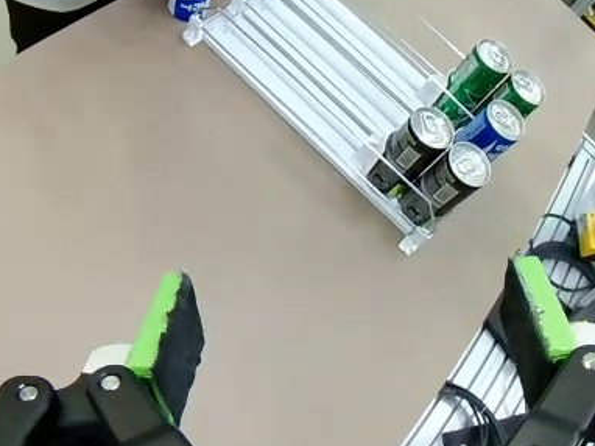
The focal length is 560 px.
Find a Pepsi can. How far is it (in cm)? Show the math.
Pixel: (492, 130)
Edge pixels: (477, 114), (509, 148)
Size in pixels = sqrt((509 - 477)^2 + (148 - 114)^2) = 47 px
True size ≈ 5.2 cm
Depth = focal length * true size / size in pixels = 560 * 5.2 / 47 = 62.0 cm
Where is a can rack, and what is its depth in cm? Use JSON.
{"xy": [341, 81], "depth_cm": 73.0}
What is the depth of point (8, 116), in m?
0.551
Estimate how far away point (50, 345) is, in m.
0.458
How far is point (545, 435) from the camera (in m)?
0.081
